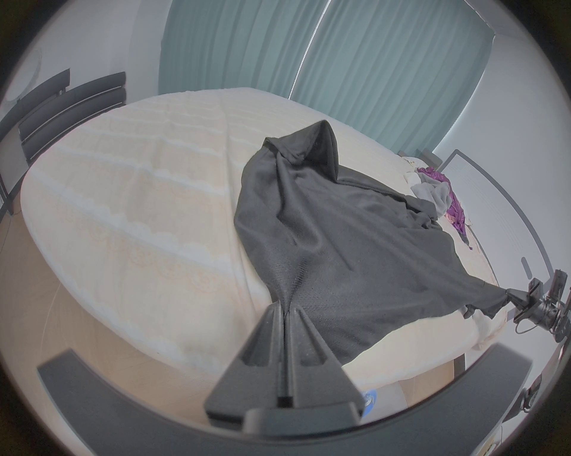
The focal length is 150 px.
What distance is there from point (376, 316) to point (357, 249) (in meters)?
0.071

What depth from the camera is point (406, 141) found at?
1269mm

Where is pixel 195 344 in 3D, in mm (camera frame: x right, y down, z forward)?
(-58, 76, 76)

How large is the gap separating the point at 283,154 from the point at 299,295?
0.644 feet

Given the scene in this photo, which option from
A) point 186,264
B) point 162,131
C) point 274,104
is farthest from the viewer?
point 274,104

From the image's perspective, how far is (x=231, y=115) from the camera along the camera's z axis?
0.321m

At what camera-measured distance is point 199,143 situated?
20.1cm

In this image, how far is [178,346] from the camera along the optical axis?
72 millimetres

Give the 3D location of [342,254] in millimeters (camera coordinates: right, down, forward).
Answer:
(57, 26, 147)

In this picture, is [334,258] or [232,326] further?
[334,258]

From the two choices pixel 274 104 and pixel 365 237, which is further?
pixel 274 104

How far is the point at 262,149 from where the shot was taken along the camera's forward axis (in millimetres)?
237

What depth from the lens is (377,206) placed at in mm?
243

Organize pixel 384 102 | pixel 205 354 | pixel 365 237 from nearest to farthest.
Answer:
pixel 205 354, pixel 365 237, pixel 384 102

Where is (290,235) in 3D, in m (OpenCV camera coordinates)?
(0.005, 0.007, 0.138)

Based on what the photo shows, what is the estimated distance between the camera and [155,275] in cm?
9.0

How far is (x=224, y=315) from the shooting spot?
9.2 cm

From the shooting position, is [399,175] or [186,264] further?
[399,175]

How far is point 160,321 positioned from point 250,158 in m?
0.219

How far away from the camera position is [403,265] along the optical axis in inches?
6.54

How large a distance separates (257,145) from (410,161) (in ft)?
4.994

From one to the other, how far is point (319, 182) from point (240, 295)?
19.8 centimetres

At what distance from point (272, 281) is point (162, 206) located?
12.3cm
